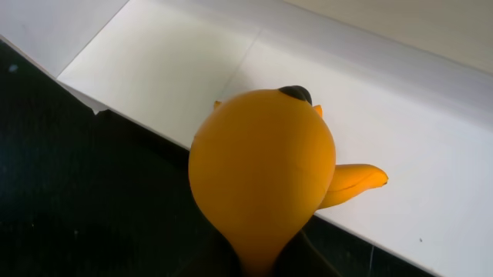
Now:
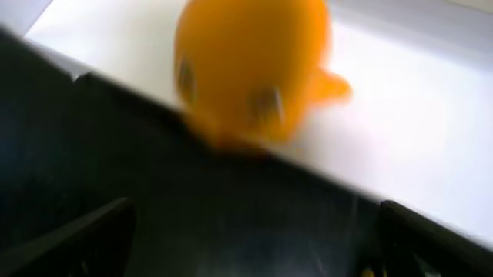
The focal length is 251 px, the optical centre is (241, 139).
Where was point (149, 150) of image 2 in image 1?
[164, 189]
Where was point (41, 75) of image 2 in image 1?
[63, 108]
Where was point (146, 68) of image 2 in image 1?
[171, 114]
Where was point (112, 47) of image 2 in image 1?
[139, 92]
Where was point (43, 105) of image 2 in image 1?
[62, 138]
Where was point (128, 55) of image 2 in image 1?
[153, 100]
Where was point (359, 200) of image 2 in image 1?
[376, 252]
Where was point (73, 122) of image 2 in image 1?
[90, 157]
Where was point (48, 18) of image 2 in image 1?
[80, 61]
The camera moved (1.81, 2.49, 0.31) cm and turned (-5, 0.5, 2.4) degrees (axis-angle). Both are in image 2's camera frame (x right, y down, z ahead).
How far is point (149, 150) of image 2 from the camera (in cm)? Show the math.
In image 1: (164, 189)
Lens distortion: small
With the camera's turn undone = (164, 189) rotated by (5, -0.5, -2.4) degrees = (164, 170)
Shift in y = 170 - 150 = 20 px
Pixels from centre = 170 - 139 = 31 px
Depth = (focal length * move down - pixels from centre * move ahead) / shift = (251 * 2.49 - 31 * 0.31) / 20 = (624.99 - 9.61) / 20 = 615.38 / 20 = 30.8 cm
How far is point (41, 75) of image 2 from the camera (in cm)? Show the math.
In image 1: (63, 108)
Lens distortion: small
With the camera's turn undone = (63, 108) rotated by (5, -0.5, -2.4) degrees = (56, 93)
Shift in y = 93 - 75 = 18 px
Pixels from centre = 93 - 139 = -46 px
Depth = (focal length * move down - pixels from centre * move ahead) / shift = (251 * 2.49 - (-46) * 0.31) / 18 = (624.99 - (-14.26)) / 18 = 639.25 / 18 = 35.5 cm
